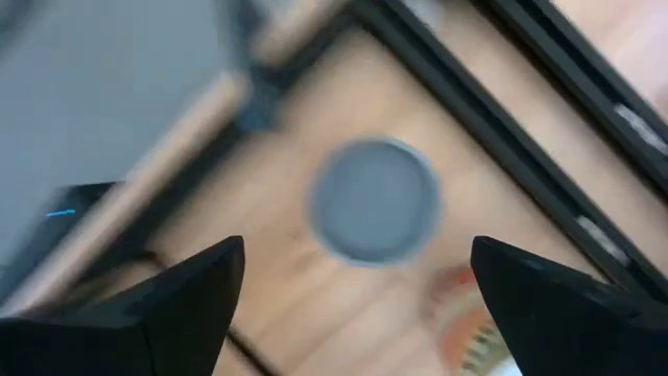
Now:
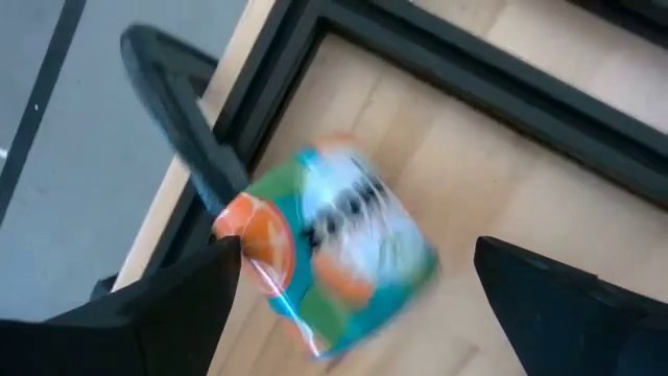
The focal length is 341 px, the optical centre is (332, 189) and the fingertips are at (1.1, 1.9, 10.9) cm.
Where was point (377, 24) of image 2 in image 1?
[391, 24]
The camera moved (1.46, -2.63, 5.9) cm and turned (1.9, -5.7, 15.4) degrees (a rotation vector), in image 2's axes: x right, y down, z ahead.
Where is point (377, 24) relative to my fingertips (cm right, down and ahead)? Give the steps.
Match in image 1: (391, 24)
Lens distortion: small
Without the rotation = (391, 24) rotated by (-1.9, 5.7, -15.4) degrees = (380, 21)
Parallax in x = 380 − 377 = 3 px, too small to triangulate
Depth ≈ 14.6 cm
Right of the camera = (x − centre x) × depth / focal length = (377 − 332) × 14.6 / 341 = 1.9 cm
Down from the camera = (y − centre y) × depth / focal length = (24 − 189) × 14.6 / 341 = -7.1 cm
From the fingertips = (right, down, depth) − fingertips = (1.9, -7.1, 14.6) − (1.1, 1.9, 10.9) = (0.8, -9.0, 3.7) cm
Is that point where the fingertips would close? no
